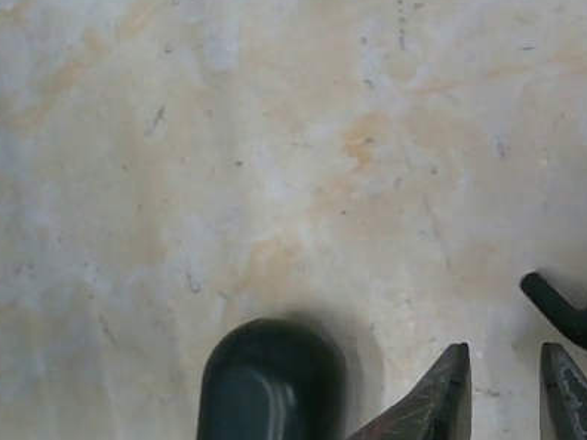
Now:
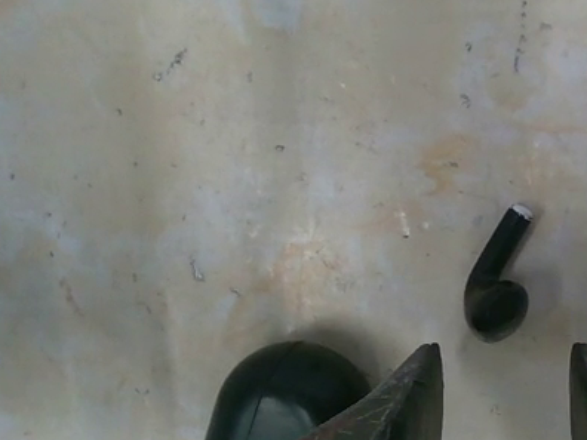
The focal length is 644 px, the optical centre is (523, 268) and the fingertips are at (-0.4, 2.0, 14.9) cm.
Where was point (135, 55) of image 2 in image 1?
[131, 121]
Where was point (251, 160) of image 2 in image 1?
[220, 180]
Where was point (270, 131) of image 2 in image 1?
[230, 152]
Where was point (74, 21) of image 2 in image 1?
[90, 107]
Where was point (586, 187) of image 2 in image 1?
[477, 129]
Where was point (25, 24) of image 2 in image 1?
[59, 120]
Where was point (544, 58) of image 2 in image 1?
[422, 31]
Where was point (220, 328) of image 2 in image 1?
[216, 329]
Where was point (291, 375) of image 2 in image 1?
[257, 350]
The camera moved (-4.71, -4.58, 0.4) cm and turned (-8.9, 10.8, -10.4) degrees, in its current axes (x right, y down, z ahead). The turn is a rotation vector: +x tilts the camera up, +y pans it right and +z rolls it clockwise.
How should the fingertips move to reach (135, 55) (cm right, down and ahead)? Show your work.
Same point in image 1: (131, 121)
Lens distortion: small
Corrected for the turn = (131, 121) rotated by (8.9, -10.8, 10.4) degrees = (-40, -119)
Parallax in x = -40 − 135 = -175 px
Pixels from centre = -40 − 523 = -563 px
Depth = (focal length × move right − pixels from centre × move ahead) ÷ parallax = (644 × (-4.71) − (-563) × 0.4) ÷ (-175) = (-3033.24 − (-225.2)) ÷ (-175) = -2808.04 ÷ (-175) = 16.0 cm
Right of the camera ≈ -9.8 cm
Down from the camera ≈ -5.4 cm
Offset = (right, down, depth) − fingertips = (-9.8, -5.4, 16.0) − (-0.4, 2.0, 14.9) = (-9.4, -7.4, 1.1) cm
Would the fingertips close on that exact spot? no
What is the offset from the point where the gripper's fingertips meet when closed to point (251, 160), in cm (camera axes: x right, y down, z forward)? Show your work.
Same point in image 1: (220, 180)
Lens distortion: small
Corrected for the turn = (220, 180) rotated by (8.9, -10.8, 10.4) degrees = (73, -17)
Parallax in x = 73 − 251 = -178 px
Pixels from centre = 73 − 523 = -450 px
Depth = (focal length × move right − pixels from centre × move ahead) ÷ parallax = (644 × (-4.71) − (-450) × 0.4) ÷ (-178) = (-3033.24 − (-180)) ÷ (-178) = -2853.24 ÷ (-178) = 16.0 cm
Right of the camera = (x − centre x) × depth ÷ focal length = (251 − 523) × 16.0 ÷ 644 = -6.8 cm
Down from the camera = (y − centre y) × depth ÷ focal length = (160 − 268) × 16.0 ÷ 644 = -2.7 cm
Offset = (right, down, depth) − fingertips = (-6.8, -2.7, 16.0) − (-0.4, 2.0, 14.9) = (-6.4, -4.7, 1.1) cm
Would the fingertips close on that exact spot? no
